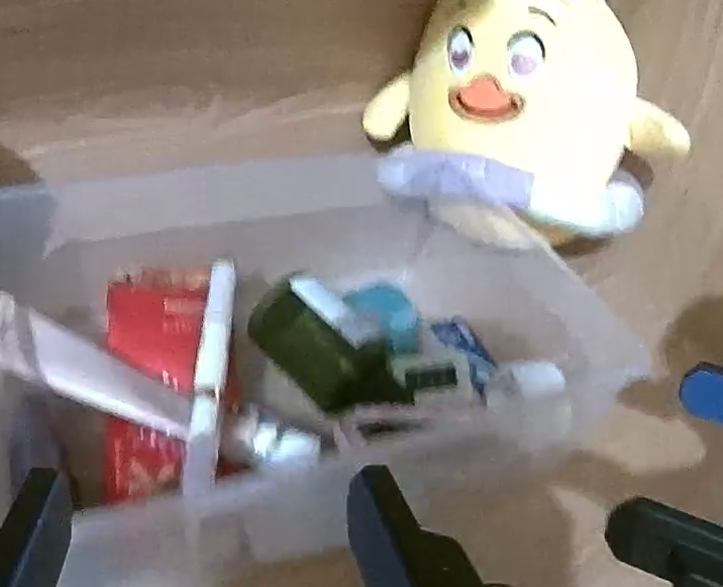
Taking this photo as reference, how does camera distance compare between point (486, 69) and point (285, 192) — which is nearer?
point (285, 192)

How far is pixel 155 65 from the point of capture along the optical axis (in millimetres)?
325

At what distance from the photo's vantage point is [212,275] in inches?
10.24

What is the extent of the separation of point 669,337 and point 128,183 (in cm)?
34.5

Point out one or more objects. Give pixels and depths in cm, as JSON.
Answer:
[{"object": "white pen", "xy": [211, 367], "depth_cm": 21.8}, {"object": "red packet", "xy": [156, 328], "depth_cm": 24.5}, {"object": "yellow bunny-eared plush", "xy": [525, 125], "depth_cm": 33.3}, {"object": "dark bottle", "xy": [306, 341], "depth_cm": 24.8}]

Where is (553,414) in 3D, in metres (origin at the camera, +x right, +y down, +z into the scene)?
(0.072, 0.042, 0.218)

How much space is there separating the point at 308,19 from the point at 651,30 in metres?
0.234

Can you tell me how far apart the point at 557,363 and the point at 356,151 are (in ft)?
0.788

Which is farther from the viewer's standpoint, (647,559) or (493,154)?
(493,154)

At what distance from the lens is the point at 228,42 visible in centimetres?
34.4

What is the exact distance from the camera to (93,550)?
0.134 metres

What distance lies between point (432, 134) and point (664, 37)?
18.3cm

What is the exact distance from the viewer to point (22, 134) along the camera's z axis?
29.9 cm

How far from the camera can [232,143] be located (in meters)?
0.388

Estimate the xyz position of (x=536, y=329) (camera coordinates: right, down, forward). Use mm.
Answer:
(84, 16, 288)

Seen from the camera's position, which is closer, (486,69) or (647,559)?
(647,559)

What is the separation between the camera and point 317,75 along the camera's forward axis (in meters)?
0.396

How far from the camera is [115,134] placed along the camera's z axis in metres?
0.335
